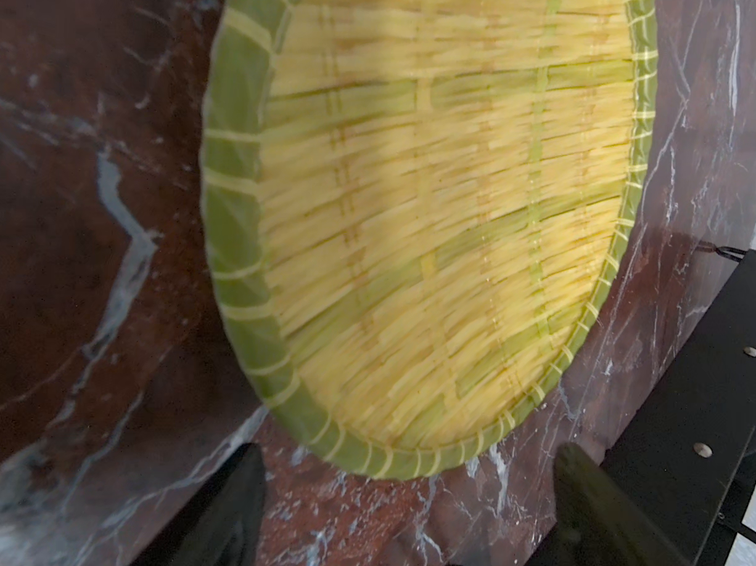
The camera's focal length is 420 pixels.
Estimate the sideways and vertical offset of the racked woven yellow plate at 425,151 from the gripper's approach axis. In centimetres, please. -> Aligning the claw with the racked woven yellow plate at 425,151 in the tool frame takes 0.5 cm to the right and 5.4 cm up.
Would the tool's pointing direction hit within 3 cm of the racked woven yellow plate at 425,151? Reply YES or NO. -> NO
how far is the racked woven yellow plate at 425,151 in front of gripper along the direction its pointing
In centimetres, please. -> The racked woven yellow plate at 425,151 is 4.8 cm ahead.
